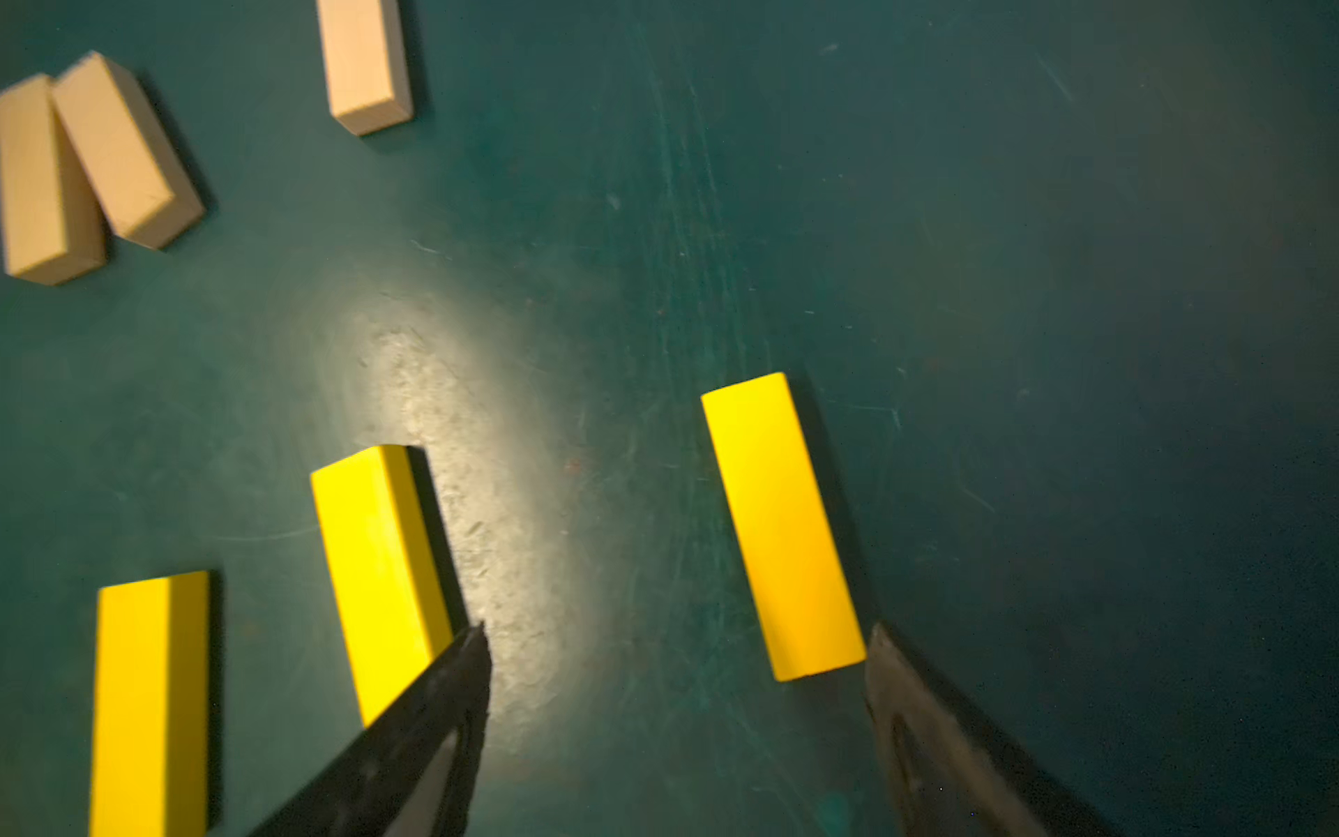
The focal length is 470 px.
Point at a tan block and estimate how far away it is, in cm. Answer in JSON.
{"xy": [137, 176], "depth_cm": 20.8}
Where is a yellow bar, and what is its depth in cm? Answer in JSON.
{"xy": [150, 702], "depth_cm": 17.5}
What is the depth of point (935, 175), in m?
0.183
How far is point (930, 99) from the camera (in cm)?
18.8
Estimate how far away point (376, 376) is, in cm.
19.8
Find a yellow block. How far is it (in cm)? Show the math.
Location: (802, 597)
Endpoints: (739, 539), (825, 515)
Span in the image = √((825 − 739)² + (539 − 515)²) = 89 px
True span ≈ 2.9 cm
Depth = focal length × true span ÷ span in the image = 470 × 2.9 ÷ 89 = 15.3 cm
